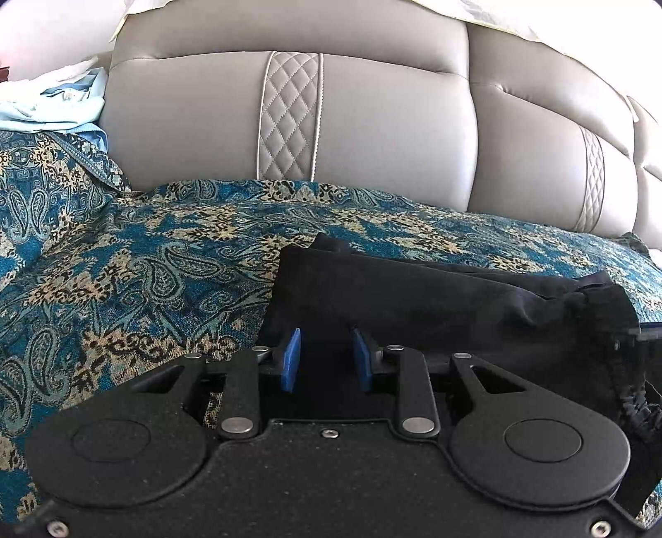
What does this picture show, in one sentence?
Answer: It shows my gripper facing a black folded cloth on a paisley-patterned cover with a grey padded headboard behind it.
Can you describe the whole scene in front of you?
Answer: A dark folded cloth lies on a blue and gold paisley-patterned cover, in front of a grey padded backrest with stitched diamond panels. Some light blue and white fabric is piled at the left. My black gripper, with its blue-tipped fingers, fills the bottom of the view.
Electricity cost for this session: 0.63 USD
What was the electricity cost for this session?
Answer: The electricity cost for this session was 0.63 USD.
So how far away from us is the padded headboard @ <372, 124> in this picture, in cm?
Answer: 43.1
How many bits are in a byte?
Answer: Eight bits
